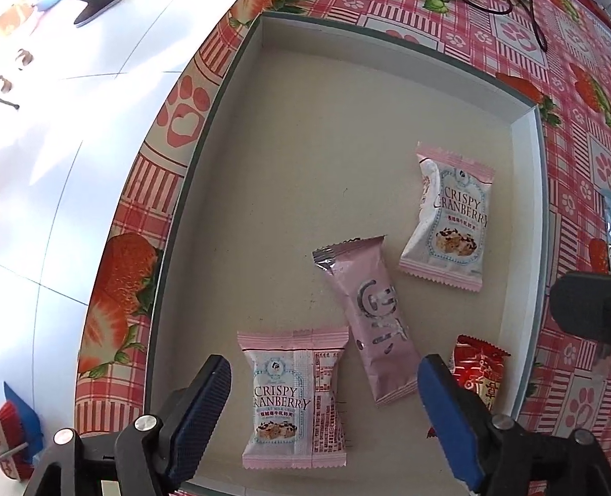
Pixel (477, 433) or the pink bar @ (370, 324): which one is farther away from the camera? the pink bar @ (370, 324)
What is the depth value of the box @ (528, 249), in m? around 0.17 m
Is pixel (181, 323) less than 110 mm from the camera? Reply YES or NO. NO
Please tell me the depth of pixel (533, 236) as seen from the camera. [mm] around 163 mm
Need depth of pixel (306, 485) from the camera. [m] around 0.15 m
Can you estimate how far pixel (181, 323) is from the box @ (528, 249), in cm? around 22 cm
